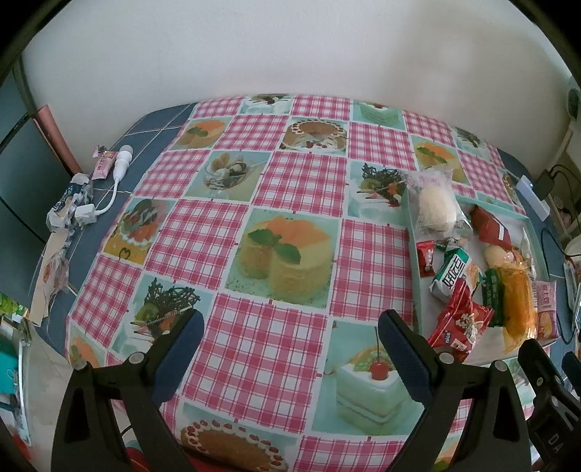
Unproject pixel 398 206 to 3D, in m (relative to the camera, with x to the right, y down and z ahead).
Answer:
(0.151, -0.060, 0.281)

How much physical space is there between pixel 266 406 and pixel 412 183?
0.30 meters

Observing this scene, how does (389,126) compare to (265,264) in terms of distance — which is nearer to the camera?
(265,264)

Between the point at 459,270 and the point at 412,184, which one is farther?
the point at 412,184

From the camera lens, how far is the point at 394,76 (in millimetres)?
350

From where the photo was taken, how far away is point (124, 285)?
24.6cm

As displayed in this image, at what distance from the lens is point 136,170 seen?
14.80 inches

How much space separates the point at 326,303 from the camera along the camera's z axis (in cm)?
22.4

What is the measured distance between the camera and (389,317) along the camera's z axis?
0.309 feet

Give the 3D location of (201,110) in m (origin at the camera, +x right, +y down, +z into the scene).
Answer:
(-0.216, -0.344, 0.441)

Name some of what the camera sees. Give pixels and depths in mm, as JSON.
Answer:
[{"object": "table", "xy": [301, 181], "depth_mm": 311}]

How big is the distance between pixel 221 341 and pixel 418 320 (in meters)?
0.20

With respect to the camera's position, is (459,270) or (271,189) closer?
(459,270)

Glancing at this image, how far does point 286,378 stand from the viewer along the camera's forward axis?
18.7cm

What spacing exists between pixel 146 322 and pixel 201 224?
14.8 cm

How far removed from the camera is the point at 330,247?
25.5 centimetres

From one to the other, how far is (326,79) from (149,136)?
0.47 m

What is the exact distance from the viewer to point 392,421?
5.79 inches
